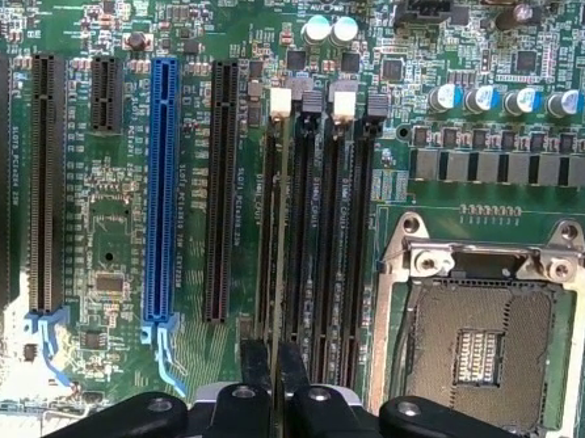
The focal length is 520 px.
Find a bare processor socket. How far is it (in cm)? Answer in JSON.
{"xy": [479, 346], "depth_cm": 18.4}
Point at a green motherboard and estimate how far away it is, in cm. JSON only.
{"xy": [109, 219], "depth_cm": 18.5}
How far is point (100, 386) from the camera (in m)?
0.190
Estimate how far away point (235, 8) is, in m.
0.177
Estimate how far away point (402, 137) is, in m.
0.179
